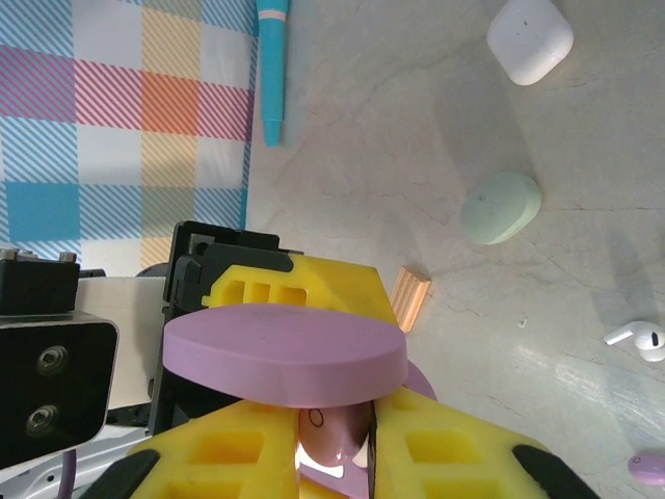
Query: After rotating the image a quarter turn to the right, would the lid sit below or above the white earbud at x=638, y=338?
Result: Above
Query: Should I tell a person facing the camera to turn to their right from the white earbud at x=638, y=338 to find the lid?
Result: Yes
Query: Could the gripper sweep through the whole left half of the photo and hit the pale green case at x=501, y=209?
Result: No
